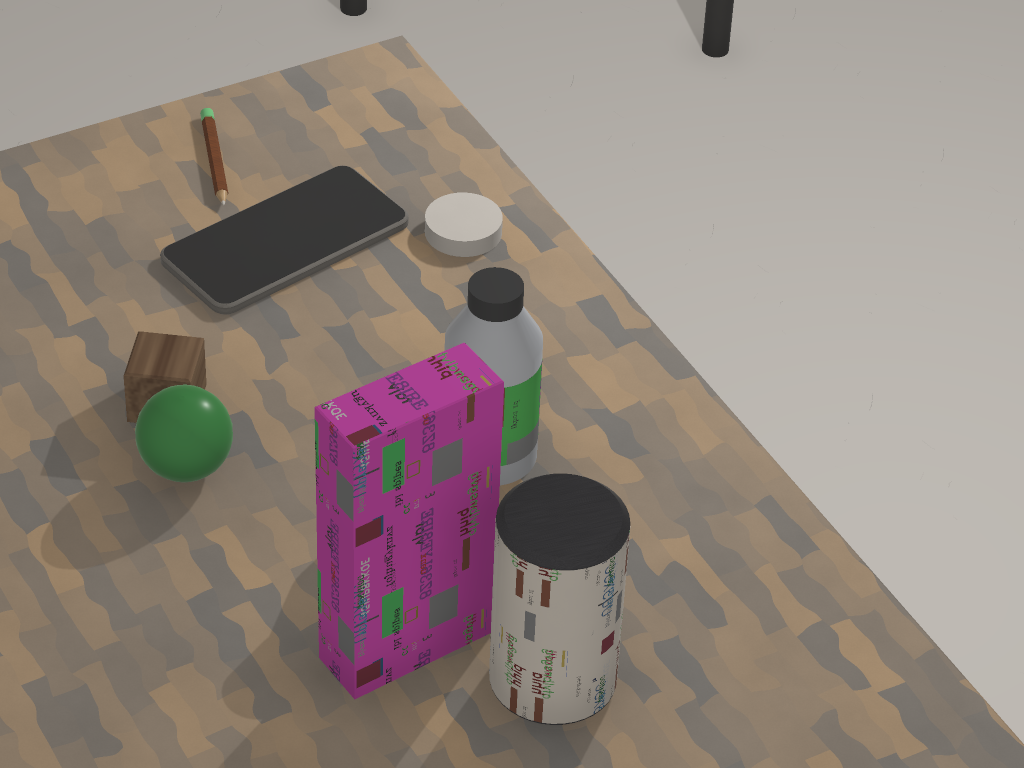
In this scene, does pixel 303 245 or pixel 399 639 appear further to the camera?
pixel 303 245

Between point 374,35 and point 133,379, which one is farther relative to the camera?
point 374,35

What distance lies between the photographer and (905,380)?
8.347 feet

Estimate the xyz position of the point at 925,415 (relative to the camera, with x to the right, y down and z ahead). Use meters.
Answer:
(0.368, 0.028, 2.510)

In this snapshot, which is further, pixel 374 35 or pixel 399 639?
pixel 374 35

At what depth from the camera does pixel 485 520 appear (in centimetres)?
142.1

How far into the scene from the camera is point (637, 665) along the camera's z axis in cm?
147.0

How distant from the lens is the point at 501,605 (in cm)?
139.8

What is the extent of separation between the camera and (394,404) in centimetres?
134.8

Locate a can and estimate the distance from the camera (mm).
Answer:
(558,597), 1369 mm

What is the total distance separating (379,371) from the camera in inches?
64.27

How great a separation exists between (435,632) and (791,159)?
1409mm

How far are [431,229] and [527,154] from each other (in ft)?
3.516

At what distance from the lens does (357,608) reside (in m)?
1.401

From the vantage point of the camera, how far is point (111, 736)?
142.2 centimetres

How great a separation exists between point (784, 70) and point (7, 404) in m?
1.447

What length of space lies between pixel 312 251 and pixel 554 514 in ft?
1.241

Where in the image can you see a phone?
(283, 239)

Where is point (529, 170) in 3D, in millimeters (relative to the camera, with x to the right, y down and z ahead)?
(17, -209, 2753)
